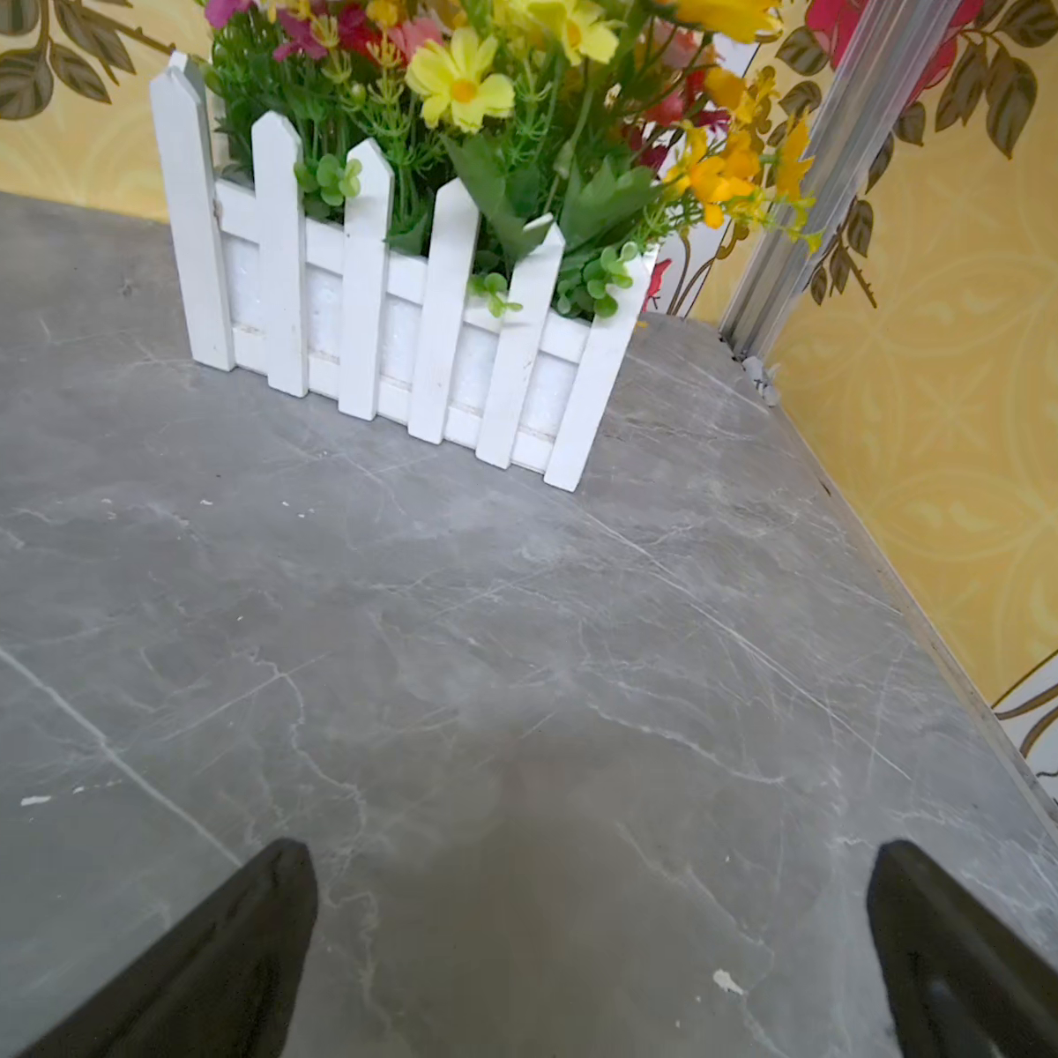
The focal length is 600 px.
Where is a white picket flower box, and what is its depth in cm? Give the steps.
Pixel: (356, 321)
Endpoints: (167, 197), (611, 387)
Apparent size = √((611 − 167)² + (387 − 197)²) = 483 px
Real size ≈ 20.5 cm
Depth = focal length × real size / apparent size = 600 × 20.5 / 483 = 25.5 cm
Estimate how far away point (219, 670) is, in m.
0.207
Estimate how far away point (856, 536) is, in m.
0.396
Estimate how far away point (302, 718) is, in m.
0.205
